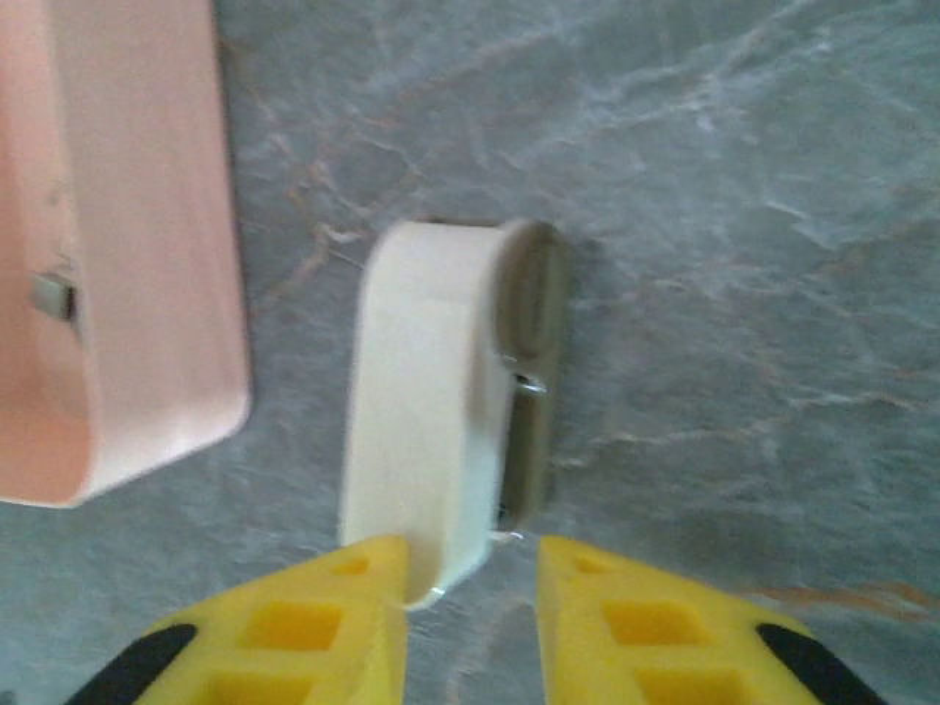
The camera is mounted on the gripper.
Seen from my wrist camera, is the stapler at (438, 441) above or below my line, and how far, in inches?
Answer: Up: 0.9 inches
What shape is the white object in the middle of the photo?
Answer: It is long and narrow with a rounded end.
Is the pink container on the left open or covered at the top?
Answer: The pink container is open at the top.
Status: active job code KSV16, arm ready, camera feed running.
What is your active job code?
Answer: The active job code is KSV16.
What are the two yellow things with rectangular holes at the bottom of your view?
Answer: They are the fingers of your gripper.
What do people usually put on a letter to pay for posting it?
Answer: A postage stamp
